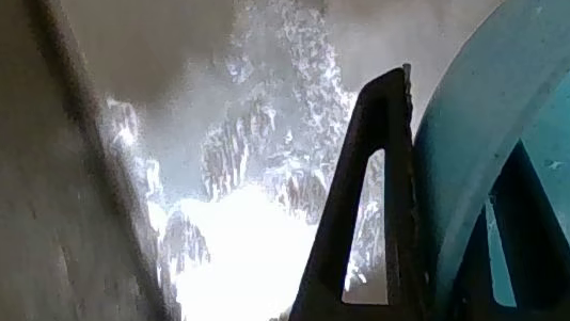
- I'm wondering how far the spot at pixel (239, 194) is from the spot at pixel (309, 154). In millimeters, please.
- 46mm.
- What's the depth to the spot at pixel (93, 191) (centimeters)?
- 36cm.
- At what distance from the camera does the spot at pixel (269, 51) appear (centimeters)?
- 40cm.
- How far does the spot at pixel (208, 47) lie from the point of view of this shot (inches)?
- 16in.
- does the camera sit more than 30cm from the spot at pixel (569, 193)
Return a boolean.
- False
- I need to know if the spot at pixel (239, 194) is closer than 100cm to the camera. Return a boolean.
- True
